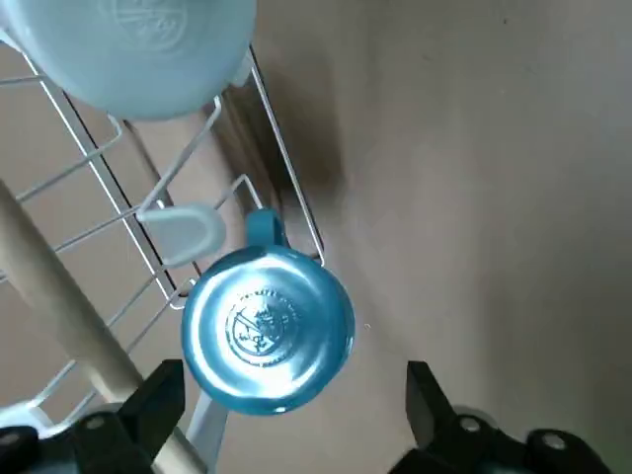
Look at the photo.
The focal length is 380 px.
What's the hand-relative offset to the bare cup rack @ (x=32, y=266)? Using the gripper's own axes, the move from the fingertips to the bare cup rack is 7.4 cm to the left, 4.9 cm up and 4.1 cm back.
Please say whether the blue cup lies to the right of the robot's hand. no
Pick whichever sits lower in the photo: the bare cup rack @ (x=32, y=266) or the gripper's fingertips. In the photo, the gripper's fingertips appear lower than the bare cup rack @ (x=32, y=266).
